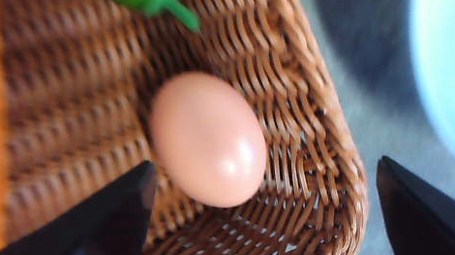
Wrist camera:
How wide does the hand have to open to take the egg?
6.0 cm
Find the distance between the brown wicker basket and the camera.
19.3 cm
